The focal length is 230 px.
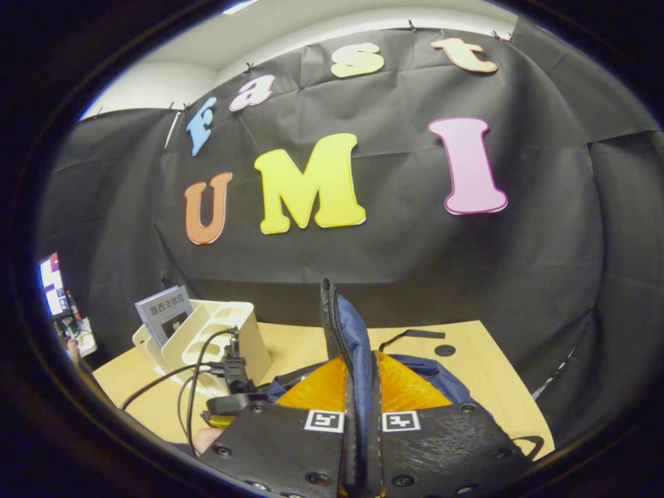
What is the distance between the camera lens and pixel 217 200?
0.782 m

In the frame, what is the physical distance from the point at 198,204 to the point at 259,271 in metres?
0.470

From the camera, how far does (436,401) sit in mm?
63

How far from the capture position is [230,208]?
2.490 feet

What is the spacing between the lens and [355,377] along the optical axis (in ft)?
0.315

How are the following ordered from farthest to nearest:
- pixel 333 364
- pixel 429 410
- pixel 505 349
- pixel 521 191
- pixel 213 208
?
pixel 213 208 > pixel 505 349 > pixel 521 191 > pixel 333 364 > pixel 429 410

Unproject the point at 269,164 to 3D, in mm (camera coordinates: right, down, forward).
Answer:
(-224, -327, 684)

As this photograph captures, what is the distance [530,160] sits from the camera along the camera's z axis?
0.362 metres

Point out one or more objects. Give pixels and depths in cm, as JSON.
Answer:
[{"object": "bookshelf", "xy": [219, 335], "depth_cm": 42.0}]

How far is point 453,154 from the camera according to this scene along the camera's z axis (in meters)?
0.454

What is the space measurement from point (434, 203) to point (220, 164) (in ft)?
2.716

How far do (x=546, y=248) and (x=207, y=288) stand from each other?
122.6 cm

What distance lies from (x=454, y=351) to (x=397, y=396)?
0.514m

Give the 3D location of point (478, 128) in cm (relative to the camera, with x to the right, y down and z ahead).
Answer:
(37.2, -37.7, 40.2)

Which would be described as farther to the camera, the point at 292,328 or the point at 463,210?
the point at 292,328

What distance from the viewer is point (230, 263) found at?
768 mm

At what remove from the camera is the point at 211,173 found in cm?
78.8

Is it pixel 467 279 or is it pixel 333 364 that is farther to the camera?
pixel 467 279
